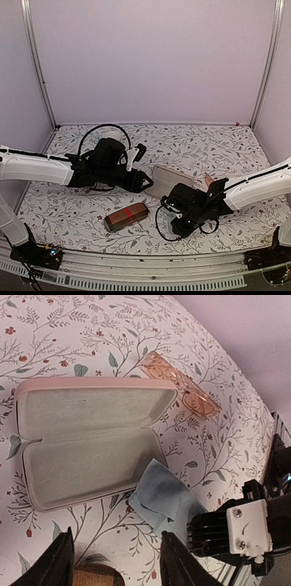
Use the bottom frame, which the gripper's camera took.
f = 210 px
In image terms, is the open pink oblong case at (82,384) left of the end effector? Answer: Yep.
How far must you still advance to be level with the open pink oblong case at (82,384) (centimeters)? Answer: 9.9 cm ahead.
